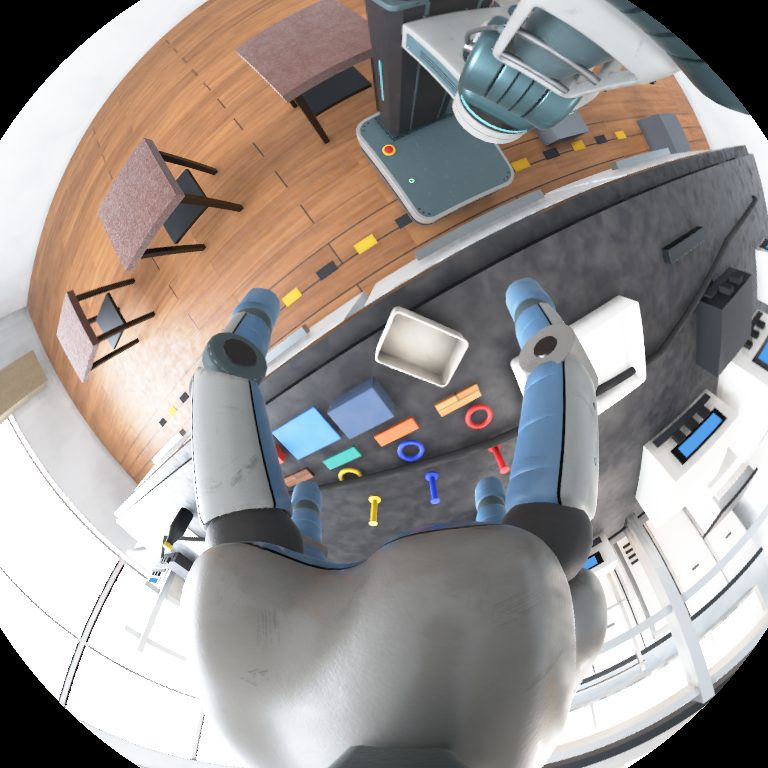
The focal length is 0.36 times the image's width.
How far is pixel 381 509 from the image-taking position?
0.67 metres

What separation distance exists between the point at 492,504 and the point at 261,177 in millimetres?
1502

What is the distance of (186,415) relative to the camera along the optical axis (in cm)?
161.6

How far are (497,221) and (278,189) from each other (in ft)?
3.27

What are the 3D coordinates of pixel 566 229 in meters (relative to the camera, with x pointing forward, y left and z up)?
(0.356, -0.324, 0.274)

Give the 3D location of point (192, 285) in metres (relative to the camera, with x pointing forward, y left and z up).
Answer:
(1.209, 1.075, 0.553)

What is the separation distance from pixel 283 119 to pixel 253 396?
1558mm

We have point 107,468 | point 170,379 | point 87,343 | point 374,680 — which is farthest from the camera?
point 107,468

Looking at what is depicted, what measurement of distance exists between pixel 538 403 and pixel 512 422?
0.54m

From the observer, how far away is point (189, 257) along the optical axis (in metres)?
1.14

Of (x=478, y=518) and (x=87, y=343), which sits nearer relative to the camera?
(x=478, y=518)

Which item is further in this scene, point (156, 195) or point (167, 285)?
point (167, 285)

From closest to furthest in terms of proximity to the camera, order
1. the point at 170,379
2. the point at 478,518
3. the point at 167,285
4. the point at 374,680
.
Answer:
the point at 374,680 → the point at 478,518 → the point at 167,285 → the point at 170,379

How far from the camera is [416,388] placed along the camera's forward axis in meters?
0.51

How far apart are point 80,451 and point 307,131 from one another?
141.94 inches

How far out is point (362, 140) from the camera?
726 mm

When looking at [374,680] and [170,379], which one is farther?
[170,379]

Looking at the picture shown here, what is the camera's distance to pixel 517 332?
97 mm

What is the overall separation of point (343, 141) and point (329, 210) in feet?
1.19

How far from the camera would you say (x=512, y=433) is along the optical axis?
52.2 cm

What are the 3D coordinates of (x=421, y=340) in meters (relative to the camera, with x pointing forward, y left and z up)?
(0.461, -0.064, 0.074)

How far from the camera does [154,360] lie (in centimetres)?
142.3

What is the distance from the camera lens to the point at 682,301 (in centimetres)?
37.5
